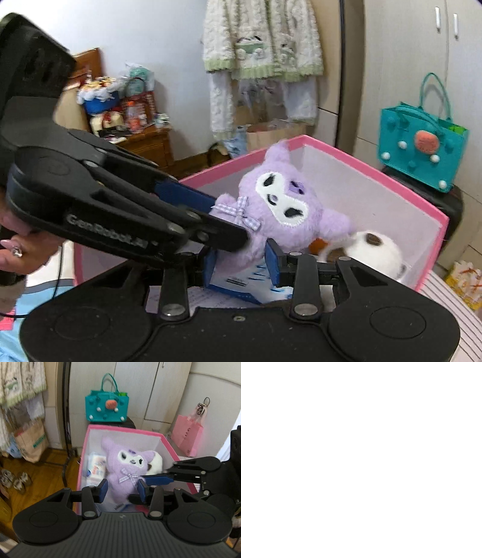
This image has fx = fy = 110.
> Does the gap between the lens and the purple plush doll at (128, 467) exceed 10cm? (yes/no)
Yes
> Does the gap between the lens and the spot at (108, 384) exceed 50cm? (yes/no)
Yes
> Does the gap between the lens and the pink bag at (187, 437) exceed 100cm? (yes/no)
No
> Does the gap between the lens and the spot at (198, 471) exceed 6cm? (yes/no)
Yes
> Does the gap between the lens and the pink-rimmed white box at (125, 429) exceed 40cm? (yes/no)
No
> Does the gap between the lens and the brown paper bag at (31, 442) exceed 57cm? (yes/no)
Yes
